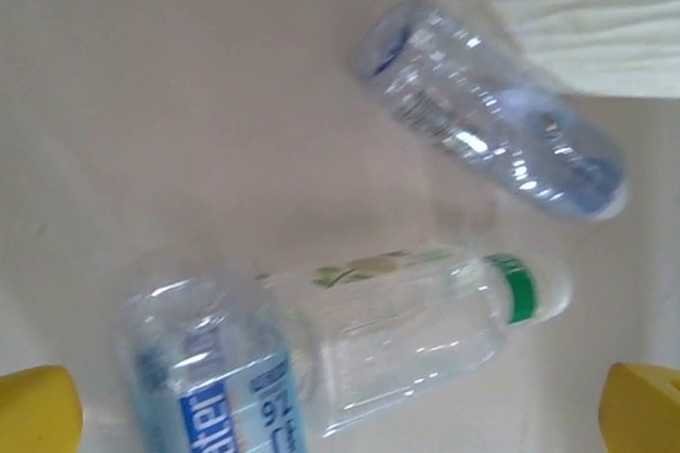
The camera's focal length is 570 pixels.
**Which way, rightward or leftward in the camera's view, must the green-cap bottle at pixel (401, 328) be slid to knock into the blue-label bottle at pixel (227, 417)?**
leftward

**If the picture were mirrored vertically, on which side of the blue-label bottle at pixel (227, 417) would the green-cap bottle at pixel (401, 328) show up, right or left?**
right

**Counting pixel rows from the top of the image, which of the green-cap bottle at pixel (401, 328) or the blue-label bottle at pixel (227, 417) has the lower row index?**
the green-cap bottle

